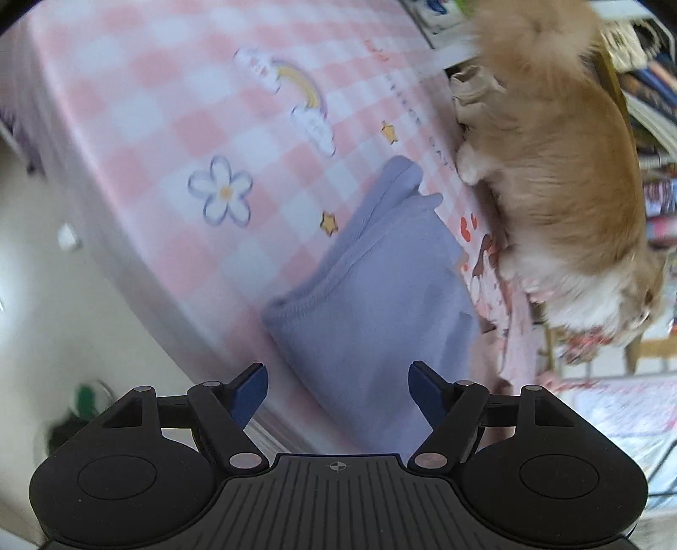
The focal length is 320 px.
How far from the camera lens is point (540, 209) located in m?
0.345

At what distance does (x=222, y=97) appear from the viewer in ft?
0.502

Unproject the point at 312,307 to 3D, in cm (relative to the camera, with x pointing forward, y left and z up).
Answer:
(16.7, 1.4, -0.8)

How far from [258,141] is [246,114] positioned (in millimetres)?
20

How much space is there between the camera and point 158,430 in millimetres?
65

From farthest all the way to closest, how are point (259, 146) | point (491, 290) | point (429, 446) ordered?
point (491, 290) > point (259, 146) > point (429, 446)

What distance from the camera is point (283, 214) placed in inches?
7.17

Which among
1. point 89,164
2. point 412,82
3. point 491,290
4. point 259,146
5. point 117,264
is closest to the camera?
point 89,164

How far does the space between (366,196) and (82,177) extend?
7.77 inches

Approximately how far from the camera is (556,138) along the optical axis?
275 millimetres

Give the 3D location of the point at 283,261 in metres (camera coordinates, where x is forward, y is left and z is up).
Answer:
(0.179, 0.032, 0.017)

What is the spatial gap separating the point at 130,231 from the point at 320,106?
169mm

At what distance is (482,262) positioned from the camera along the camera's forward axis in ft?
1.411

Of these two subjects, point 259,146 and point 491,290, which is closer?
point 259,146

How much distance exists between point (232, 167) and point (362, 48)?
0.240m

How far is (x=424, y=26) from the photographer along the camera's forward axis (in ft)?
1.471

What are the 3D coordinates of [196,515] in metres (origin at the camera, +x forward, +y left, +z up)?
(0.041, 0.025, -0.040)

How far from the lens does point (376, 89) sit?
0.901 ft

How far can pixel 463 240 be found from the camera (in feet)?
1.244

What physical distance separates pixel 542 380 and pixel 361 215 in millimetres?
798

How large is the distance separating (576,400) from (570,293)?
1.219m

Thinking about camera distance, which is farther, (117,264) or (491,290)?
(491,290)

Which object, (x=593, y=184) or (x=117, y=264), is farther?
(x=593, y=184)
